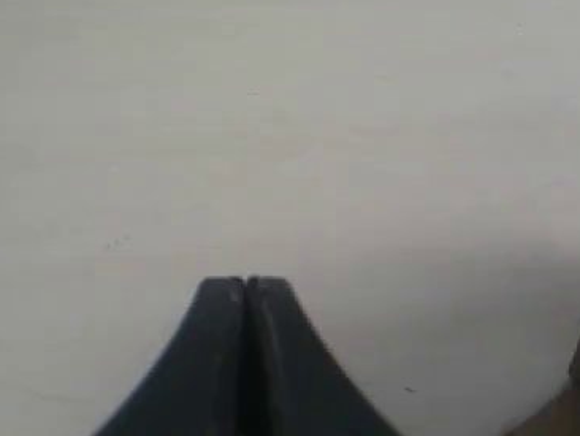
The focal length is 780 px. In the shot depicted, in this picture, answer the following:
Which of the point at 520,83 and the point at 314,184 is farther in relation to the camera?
the point at 520,83

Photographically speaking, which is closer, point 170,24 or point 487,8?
point 170,24

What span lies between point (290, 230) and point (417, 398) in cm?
10.4

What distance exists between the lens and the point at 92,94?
466mm

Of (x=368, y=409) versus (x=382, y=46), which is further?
(x=382, y=46)

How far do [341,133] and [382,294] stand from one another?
0.400 ft

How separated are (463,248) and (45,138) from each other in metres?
0.234

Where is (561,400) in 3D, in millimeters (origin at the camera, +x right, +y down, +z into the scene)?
(105, 70, 324)

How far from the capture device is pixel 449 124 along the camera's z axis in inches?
18.33

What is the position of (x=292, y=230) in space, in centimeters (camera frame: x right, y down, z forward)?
(0.1, 0.6, 38.9)

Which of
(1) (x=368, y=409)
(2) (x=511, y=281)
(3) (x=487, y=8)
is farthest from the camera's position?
(3) (x=487, y=8)

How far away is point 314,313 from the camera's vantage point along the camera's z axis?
1.154 ft

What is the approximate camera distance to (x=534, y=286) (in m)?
0.372

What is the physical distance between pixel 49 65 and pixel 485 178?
0.909 ft

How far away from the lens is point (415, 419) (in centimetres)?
31.6

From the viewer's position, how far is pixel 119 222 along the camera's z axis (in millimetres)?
386

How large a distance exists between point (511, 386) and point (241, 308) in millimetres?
251

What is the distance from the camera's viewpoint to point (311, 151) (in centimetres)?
43.8

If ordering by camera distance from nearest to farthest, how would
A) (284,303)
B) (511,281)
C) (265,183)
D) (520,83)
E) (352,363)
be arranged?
(284,303), (352,363), (511,281), (265,183), (520,83)

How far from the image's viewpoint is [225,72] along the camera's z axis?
495 millimetres

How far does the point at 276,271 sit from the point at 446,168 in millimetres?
124

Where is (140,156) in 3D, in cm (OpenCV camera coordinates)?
(-8.3, -3.4, 42.5)

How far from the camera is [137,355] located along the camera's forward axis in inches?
12.91
